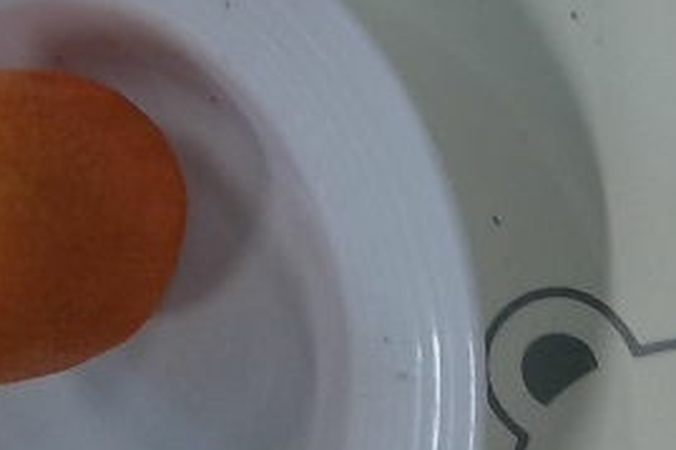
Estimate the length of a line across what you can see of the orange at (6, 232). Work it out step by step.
Physical span: about 6.8 cm
Edges: (6, 71), (6, 380)
Apparent span = 380 - 71 = 309 px
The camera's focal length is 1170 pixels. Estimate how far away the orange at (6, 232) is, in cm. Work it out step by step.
Depth = focal length * physical span / apparent span = 1170 * 6.8 / 309 = 25.7 cm
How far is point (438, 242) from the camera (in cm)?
22.8
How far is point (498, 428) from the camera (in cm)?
25.8
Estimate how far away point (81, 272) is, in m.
0.252
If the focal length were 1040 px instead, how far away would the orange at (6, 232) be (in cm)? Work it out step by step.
Depth = focal length * physical span / apparent span = 1040 * 6.8 / 309 = 22.9 cm
